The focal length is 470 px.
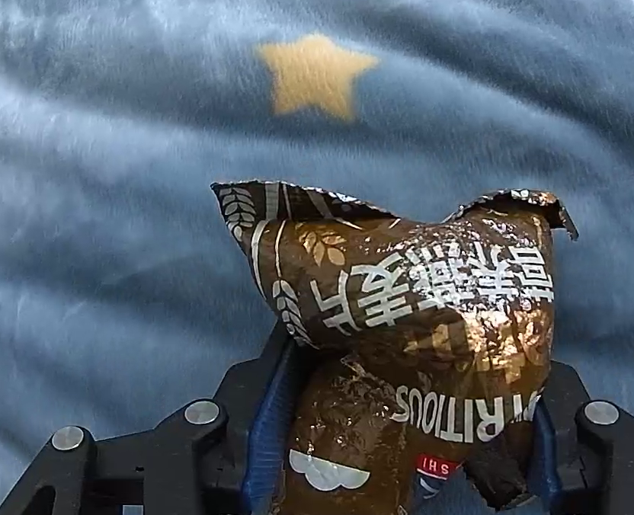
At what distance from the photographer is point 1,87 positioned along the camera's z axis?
0.529 feet

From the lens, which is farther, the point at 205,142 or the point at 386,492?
the point at 205,142

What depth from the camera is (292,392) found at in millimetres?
93

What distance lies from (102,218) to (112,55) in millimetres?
63

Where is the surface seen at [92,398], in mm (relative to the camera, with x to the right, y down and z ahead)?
(-72, 45, 131)

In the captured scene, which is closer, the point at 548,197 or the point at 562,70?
the point at 548,197

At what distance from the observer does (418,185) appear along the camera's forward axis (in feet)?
0.412

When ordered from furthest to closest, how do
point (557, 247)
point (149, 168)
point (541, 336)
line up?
point (149, 168) → point (557, 247) → point (541, 336)

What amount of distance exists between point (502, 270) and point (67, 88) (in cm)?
16.3

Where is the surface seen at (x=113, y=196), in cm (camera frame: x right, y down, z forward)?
(-6.6, -1.7, 13.9)

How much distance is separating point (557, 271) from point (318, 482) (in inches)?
3.30

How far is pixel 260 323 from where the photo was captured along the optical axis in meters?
0.127

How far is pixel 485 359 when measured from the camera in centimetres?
7.1

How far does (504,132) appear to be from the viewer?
0.406ft

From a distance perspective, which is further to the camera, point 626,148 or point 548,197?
point 626,148

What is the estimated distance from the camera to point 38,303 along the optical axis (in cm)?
13.9

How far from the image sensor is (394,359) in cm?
8.0

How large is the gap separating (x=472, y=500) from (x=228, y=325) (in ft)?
0.270

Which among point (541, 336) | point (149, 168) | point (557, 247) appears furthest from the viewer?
point (149, 168)

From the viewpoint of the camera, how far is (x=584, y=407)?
70mm

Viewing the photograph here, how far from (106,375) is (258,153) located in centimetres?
8.3

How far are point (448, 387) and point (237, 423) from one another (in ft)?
0.119

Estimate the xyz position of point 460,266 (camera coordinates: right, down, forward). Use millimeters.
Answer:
(24, 2, 77)
